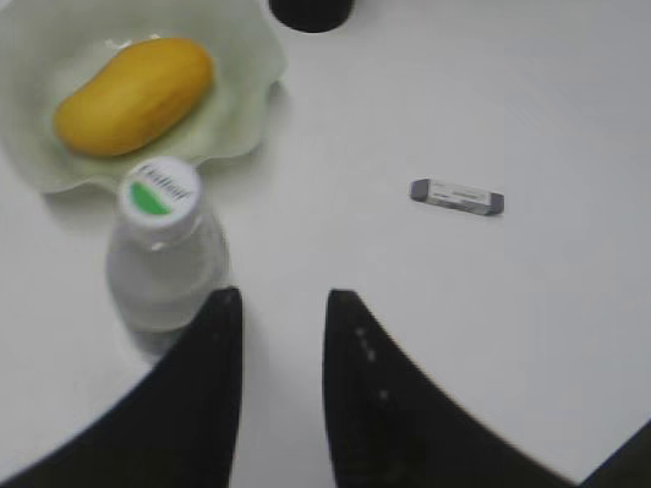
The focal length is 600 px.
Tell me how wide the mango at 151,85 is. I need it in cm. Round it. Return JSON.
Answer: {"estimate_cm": 6}
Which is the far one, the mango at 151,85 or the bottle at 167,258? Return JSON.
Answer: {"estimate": "mango"}
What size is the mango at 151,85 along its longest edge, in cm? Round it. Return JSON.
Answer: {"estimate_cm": 12}
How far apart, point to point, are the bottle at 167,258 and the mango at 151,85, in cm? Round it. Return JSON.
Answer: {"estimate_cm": 18}
